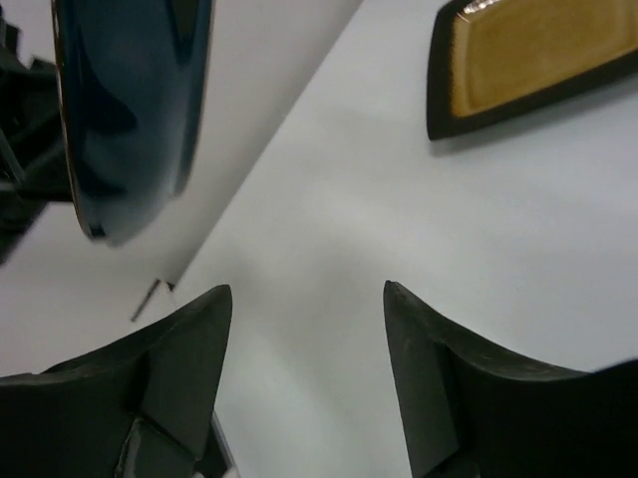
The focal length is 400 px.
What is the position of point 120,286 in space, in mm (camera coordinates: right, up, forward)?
(-339, -75, 660)

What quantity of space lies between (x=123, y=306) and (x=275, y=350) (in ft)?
1.271

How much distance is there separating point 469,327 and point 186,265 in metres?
0.542

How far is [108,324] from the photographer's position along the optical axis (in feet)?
2.220

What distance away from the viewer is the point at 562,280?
0.257m

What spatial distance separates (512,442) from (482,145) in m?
0.333

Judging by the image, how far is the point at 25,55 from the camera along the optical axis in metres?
0.481

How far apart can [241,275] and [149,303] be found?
0.849 feet

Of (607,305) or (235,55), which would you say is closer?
(607,305)

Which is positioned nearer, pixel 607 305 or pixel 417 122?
pixel 607 305

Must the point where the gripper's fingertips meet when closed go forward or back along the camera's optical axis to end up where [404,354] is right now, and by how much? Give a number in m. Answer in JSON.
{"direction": "back", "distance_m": 0.033}

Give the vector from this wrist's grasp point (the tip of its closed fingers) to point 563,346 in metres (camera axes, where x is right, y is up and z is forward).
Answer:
(0.155, -0.045, 0.092)

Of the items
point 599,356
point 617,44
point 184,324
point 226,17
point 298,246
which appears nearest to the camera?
point 184,324

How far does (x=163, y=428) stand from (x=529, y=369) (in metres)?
0.077

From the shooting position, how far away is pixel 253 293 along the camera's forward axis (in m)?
0.498

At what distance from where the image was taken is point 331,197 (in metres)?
0.469

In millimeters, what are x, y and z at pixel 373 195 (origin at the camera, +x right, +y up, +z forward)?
(56, 49, 418)

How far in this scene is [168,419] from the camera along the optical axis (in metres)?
0.090

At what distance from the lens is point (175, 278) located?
2.305 ft

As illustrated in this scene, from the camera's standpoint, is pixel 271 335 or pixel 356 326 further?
pixel 271 335

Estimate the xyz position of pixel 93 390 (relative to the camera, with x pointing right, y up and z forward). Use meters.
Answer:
(-0.036, -0.023, 0.061)

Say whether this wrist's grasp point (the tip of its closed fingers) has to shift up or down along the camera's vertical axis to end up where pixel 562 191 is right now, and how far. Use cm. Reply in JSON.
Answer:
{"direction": "up", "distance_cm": 5.5}

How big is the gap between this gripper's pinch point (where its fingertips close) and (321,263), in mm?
283

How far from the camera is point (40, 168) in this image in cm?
20.8

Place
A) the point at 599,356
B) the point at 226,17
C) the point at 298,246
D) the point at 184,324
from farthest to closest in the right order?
the point at 226,17 > the point at 298,246 > the point at 599,356 > the point at 184,324

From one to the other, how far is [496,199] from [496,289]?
0.076 meters

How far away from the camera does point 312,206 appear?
489 millimetres
